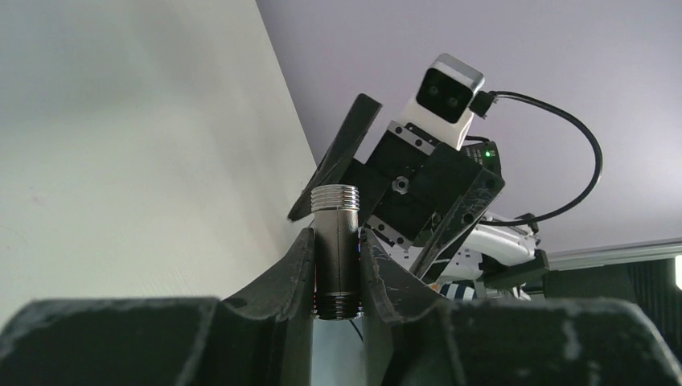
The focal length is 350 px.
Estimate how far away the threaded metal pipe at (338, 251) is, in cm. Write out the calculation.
Physical size ≈ 1.4 cm
Edges: (315, 252), (358, 251)
Size in pixels = sqrt((358 - 315)^2 + (252 - 251)^2) = 43 px
Depth = focal length * physical size / size in pixels = 350 * 1.4 / 43 = 11.4 cm
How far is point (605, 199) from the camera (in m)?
0.77
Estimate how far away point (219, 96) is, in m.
0.56
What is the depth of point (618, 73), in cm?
66.9
